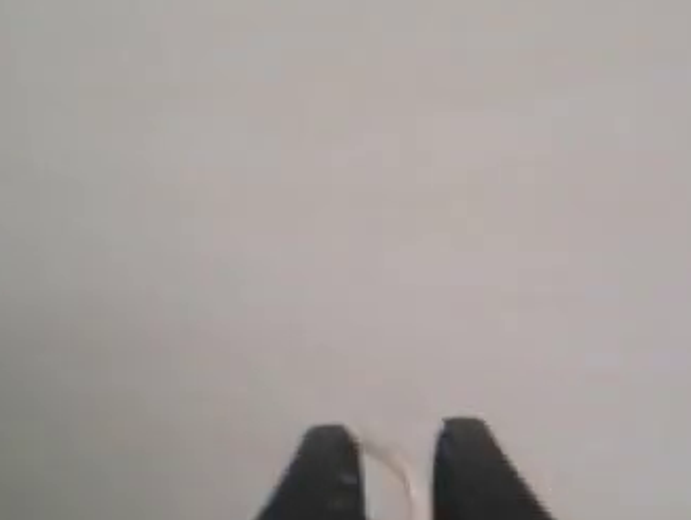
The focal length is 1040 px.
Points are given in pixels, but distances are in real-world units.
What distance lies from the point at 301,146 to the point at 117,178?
0.215 ft

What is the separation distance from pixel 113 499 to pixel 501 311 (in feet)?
0.403

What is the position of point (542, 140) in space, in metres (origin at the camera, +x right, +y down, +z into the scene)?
(0.050, -0.030, 0.261)

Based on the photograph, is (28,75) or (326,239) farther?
(28,75)

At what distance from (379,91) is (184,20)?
3.07 inches

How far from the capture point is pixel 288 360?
0.922ft

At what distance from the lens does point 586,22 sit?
262 millimetres

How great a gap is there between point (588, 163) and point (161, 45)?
0.147 metres

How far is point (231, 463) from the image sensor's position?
28.1 centimetres

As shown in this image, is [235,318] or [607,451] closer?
[607,451]

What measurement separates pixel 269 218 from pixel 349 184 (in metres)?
0.026

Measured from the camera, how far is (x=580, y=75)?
25.9 cm

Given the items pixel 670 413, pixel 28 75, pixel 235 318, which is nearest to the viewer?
pixel 670 413

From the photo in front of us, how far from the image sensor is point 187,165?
1.028 ft

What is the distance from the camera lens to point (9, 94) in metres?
0.357

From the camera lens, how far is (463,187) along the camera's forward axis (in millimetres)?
268

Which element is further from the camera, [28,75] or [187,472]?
[28,75]

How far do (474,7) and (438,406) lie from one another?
4.22 inches

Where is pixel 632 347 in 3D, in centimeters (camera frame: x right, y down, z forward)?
(6.6, 2.0, 23.9)

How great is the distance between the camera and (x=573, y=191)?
254 mm

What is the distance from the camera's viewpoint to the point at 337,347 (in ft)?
0.901

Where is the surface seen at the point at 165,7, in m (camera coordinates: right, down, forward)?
(-0.057, -0.081, 0.333)

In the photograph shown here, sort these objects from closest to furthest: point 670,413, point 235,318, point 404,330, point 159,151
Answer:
point 670,413 → point 404,330 → point 235,318 → point 159,151
